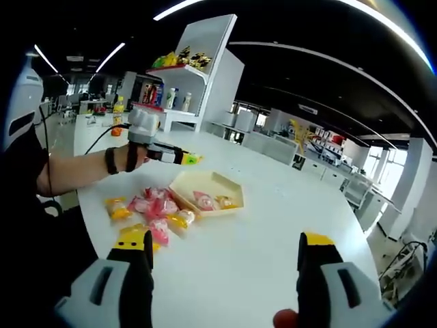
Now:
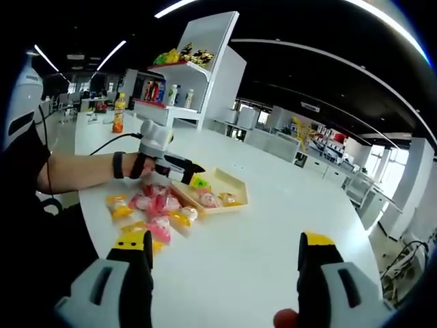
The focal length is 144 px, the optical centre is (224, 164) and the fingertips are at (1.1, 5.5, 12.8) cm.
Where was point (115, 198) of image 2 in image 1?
[114, 200]
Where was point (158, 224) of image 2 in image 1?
[156, 226]
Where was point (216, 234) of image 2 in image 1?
[212, 236]
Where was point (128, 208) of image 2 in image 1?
[126, 210]
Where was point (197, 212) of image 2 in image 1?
[194, 214]
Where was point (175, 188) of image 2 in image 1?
[172, 191]
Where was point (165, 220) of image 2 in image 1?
[163, 222]
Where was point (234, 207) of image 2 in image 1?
[230, 210]
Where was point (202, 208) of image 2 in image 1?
[199, 210]
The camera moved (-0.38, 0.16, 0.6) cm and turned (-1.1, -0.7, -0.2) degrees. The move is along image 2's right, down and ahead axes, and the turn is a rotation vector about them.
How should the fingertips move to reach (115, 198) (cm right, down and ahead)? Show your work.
Same point in image 1: (114, 200)
Lens distortion: too large to triangulate
Estimated depth ≈ 22.5 cm
Right of the camera ≈ -22.3 cm
Down from the camera ≈ 6.9 cm
From the fingertips = (right, down, depth) - fingertips = (-22.3, 6.9, 22.5) - (1.1, 5.5, 12.8) = (-23.4, 1.4, 9.7) cm
If I closed now, would that point be between the fingertips? no
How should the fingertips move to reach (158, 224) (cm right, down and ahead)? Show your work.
Same point in image 1: (156, 226)
Lens distortion: too large to triangulate
Estimated depth ≈ 21.3 cm
Right of the camera ≈ -11.3 cm
Down from the camera ≈ 10.3 cm
From the fingertips = (right, down, depth) - fingertips = (-11.3, 10.3, 21.3) - (1.1, 5.5, 12.8) = (-12.4, 4.8, 8.5) cm
If I closed now, would that point be between the fingertips? no
